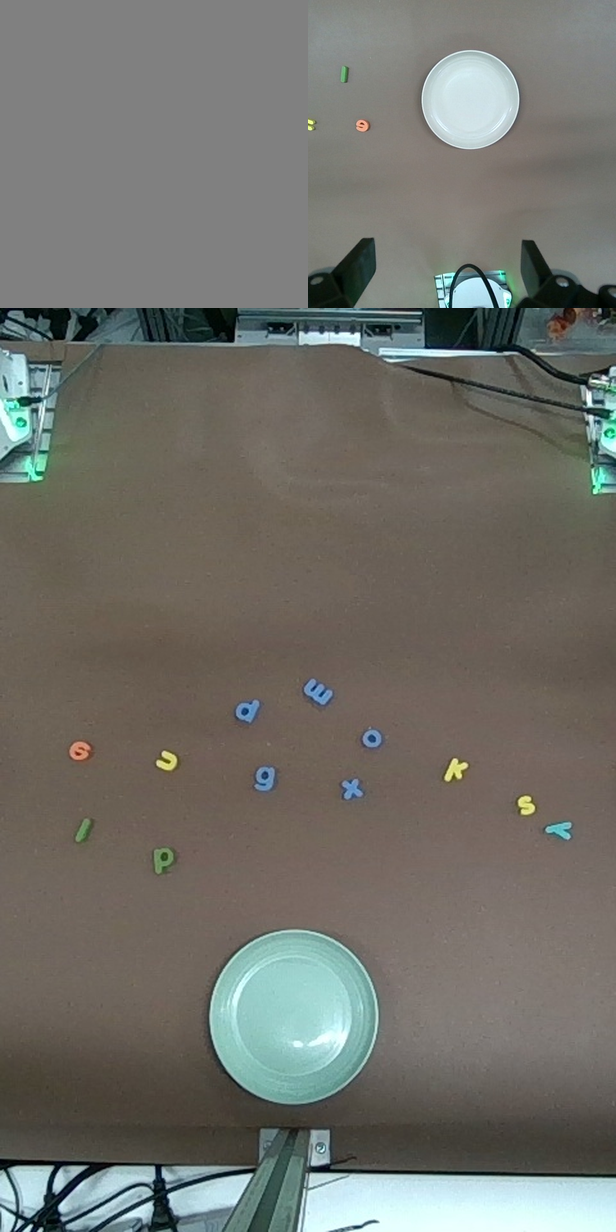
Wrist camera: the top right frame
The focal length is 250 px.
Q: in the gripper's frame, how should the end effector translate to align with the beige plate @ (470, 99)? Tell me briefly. Just 0.9 inches to the right and 5.2 inches up.
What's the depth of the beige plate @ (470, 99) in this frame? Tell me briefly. 20.4 inches from the camera.
